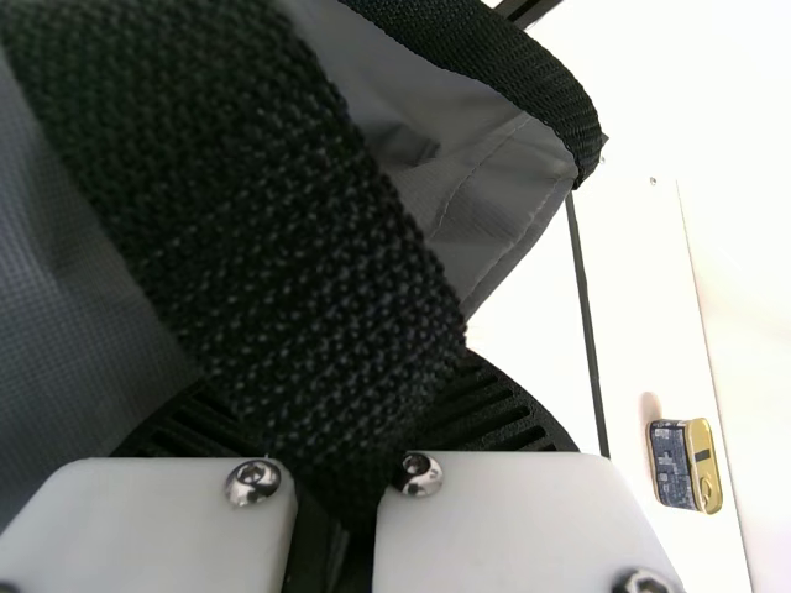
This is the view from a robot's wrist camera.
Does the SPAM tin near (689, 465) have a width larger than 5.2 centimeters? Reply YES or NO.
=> YES
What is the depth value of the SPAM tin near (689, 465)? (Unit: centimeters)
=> 49.5 centimeters
